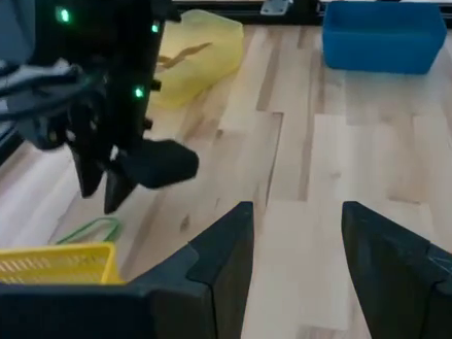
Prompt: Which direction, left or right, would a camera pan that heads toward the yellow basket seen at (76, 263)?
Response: Left.

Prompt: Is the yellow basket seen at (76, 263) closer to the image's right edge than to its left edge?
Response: No.

